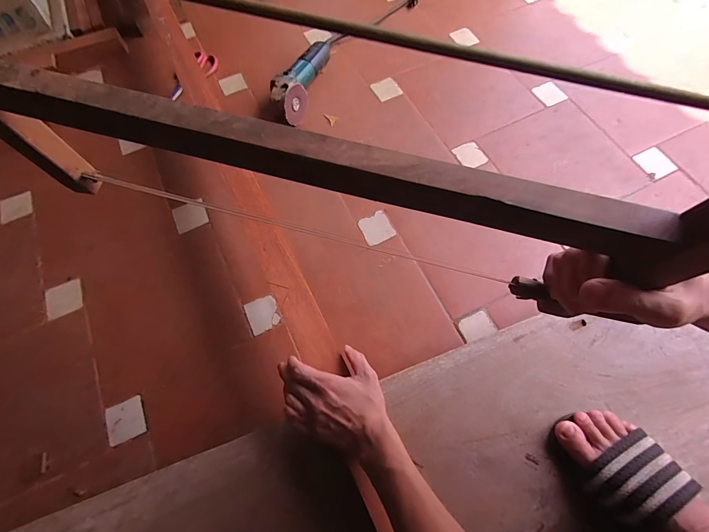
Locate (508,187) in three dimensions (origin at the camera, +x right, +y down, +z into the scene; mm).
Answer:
(96, -49, 211)

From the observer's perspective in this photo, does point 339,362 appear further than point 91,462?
No

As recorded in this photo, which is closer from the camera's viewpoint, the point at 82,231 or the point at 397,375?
the point at 397,375

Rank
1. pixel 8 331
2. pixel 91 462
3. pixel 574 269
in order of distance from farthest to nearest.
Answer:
pixel 8 331 > pixel 91 462 > pixel 574 269

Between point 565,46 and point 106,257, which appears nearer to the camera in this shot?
point 106,257

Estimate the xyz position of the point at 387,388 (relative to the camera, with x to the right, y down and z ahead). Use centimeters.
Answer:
(5.0, 18.6, 51.3)

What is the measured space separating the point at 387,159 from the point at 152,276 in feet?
2.221

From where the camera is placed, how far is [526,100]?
898 mm

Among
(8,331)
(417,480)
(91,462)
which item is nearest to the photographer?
(417,480)

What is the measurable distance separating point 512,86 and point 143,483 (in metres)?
1.165

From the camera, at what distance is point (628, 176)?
0.797 metres

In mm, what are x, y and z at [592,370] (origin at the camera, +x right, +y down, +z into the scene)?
(364, 160, 515)

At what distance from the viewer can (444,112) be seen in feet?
2.946

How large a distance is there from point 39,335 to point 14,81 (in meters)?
0.667

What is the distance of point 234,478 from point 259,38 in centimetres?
116.4

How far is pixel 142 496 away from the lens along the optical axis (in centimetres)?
46.9

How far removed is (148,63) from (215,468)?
45.66 inches

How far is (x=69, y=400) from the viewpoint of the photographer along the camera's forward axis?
2.087 ft

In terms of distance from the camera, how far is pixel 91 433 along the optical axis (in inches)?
24.40

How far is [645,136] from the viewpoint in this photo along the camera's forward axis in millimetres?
831

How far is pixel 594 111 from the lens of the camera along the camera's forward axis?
860mm

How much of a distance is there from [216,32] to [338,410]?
3.799 ft

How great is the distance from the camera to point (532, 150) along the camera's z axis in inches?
33.05
